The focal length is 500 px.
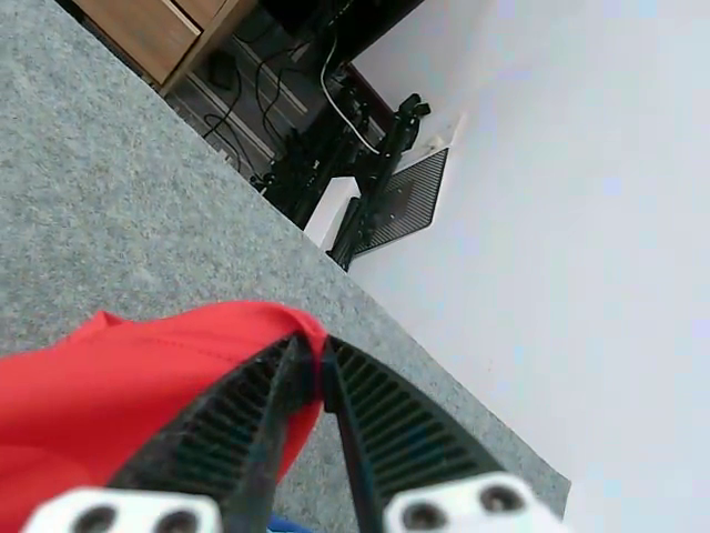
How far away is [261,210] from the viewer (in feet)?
1.23

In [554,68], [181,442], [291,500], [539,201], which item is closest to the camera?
[181,442]

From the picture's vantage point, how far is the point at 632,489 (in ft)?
1.48

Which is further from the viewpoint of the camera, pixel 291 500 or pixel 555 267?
pixel 555 267

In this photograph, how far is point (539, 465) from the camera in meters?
0.50

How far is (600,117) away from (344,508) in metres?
0.68

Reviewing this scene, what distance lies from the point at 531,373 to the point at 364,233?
518mm

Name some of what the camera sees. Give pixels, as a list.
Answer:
- red cloth (134, 379)

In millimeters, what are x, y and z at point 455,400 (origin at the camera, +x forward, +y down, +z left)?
(453, 125, -95)

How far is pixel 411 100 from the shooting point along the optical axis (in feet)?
3.79

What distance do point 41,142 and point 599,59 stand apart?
858mm

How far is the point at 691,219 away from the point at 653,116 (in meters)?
0.20

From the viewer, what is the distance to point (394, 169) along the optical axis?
1101 mm

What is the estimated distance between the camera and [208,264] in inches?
13.25

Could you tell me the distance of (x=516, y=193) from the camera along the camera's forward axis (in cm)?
78.4

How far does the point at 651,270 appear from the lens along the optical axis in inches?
21.61

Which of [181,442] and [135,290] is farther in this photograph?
[135,290]

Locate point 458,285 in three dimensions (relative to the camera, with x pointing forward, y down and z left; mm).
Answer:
(746, 37, -162)
